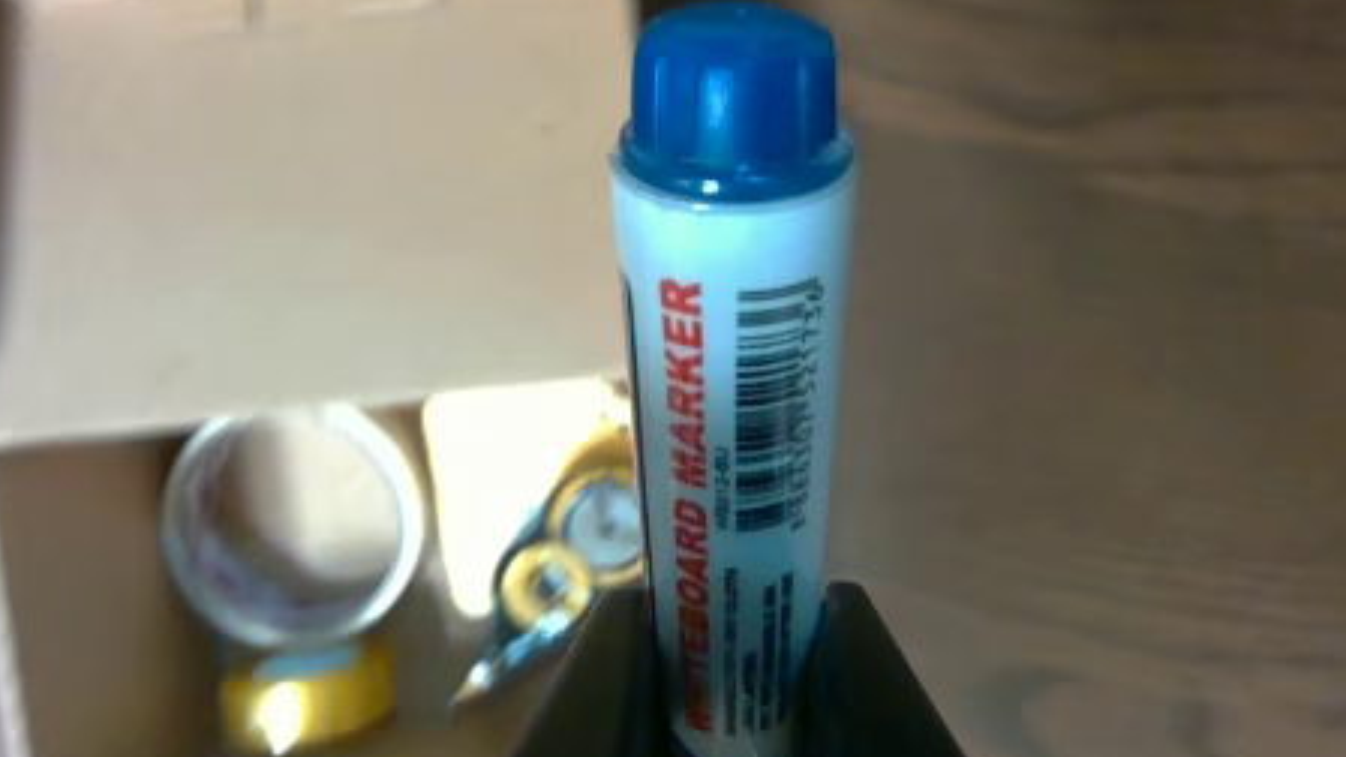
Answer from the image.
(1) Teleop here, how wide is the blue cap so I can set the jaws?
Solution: ~1.2 centimetres
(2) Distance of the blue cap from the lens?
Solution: ~5.6 centimetres
